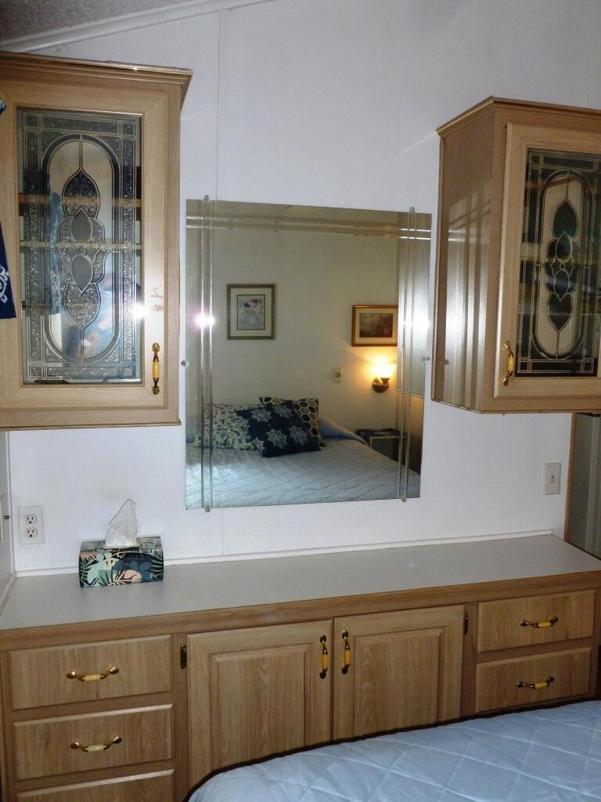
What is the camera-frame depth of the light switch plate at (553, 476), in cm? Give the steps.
Opposite edges: (553, 462), (553, 495)
Real span across the line of sight ≈ 11.5 cm
Span in the image = 495 - 462 = 33 px
Focal length ≈ 650 px
Distance = focal length × real span / span in the image = 650 × 11.5 / 33 = 226.5 cm
